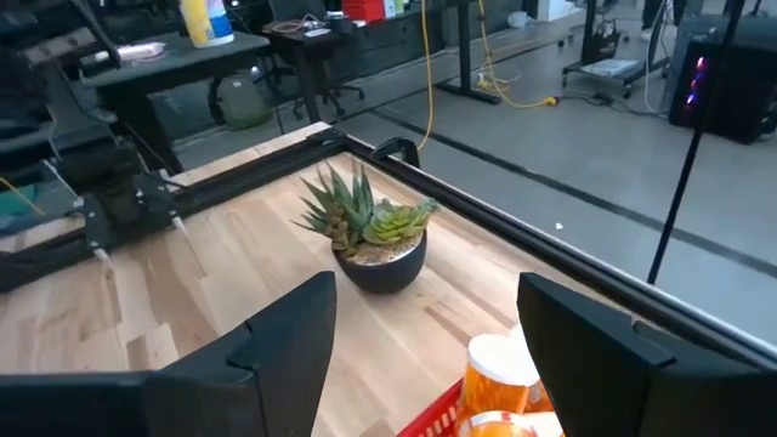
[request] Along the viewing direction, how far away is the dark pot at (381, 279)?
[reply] 39.6 centimeters
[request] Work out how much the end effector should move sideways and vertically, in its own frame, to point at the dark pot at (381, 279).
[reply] 2.6 centimeters left, 14.2 centimeters down
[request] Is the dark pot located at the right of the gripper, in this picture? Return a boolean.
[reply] False
